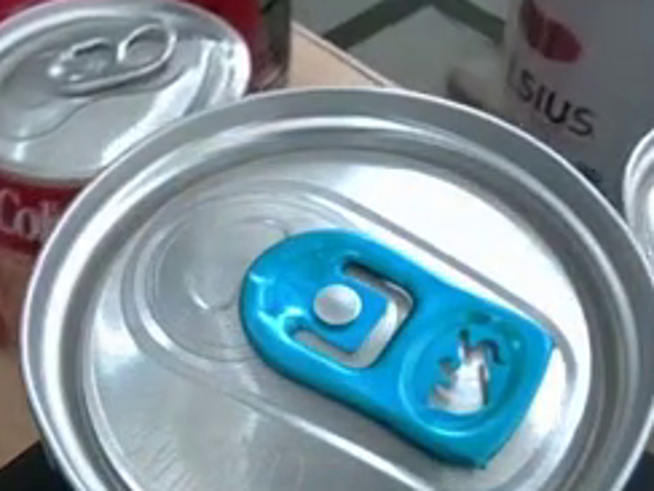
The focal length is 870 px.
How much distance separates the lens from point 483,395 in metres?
0.066

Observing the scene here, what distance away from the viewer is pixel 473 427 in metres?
0.064

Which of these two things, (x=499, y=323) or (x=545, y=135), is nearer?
(x=499, y=323)

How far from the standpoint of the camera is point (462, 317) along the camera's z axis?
0.226 feet

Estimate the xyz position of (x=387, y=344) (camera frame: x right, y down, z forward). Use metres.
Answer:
(0.005, 0.008, 0.068)

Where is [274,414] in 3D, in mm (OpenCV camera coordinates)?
(-4, 13, 65)

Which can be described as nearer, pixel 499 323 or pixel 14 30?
pixel 499 323

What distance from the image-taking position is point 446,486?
6.3 centimetres

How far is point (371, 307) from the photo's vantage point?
70 millimetres

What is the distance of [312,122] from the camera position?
0.082 meters

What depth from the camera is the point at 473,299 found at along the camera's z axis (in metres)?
0.070

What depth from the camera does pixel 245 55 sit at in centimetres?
16.0

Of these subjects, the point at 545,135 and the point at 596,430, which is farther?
the point at 545,135

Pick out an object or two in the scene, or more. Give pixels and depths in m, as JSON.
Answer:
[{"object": "upright can", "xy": [344, 401], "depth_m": 0.065}]

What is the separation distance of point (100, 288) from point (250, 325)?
0.013m

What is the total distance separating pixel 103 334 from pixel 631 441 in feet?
0.134

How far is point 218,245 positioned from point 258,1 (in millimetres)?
178

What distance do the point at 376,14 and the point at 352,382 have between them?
1871 millimetres
